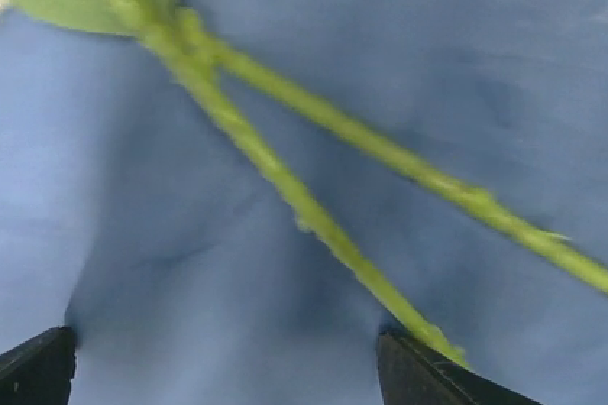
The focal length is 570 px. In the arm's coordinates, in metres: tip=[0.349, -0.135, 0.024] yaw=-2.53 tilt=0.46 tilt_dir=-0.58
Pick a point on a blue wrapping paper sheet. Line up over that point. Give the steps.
Blue wrapping paper sheet: at (52, 187)
Going straight down, the gripper lands at: (231, 322)
Error right in the picture ≈ -0.047 m
Error up in the picture ≈ 0.036 m
Picture right, in the arm's axes = (cos(yaw), sin(yaw)) = (cos(-2.53), sin(-2.53)) = (-0.819, -0.574)
Picture up, in the arm's axes = (-sin(yaw), cos(yaw)) = (0.574, -0.819)
Move = error right × picture right + error up × picture up = -0.047 × (-0.819, -0.574) + 0.036 × (0.574, -0.819) = (0.059, -0.003) m
New position = tip + move = (0.349, -0.135) + (0.059, -0.003) = (0.408, -0.138) m
Distance to move = √(0.059² + (-0.003)²) = 0.059 m
Already lined up (within 0.02 m)? 0.059 ≥ 0.02, so no
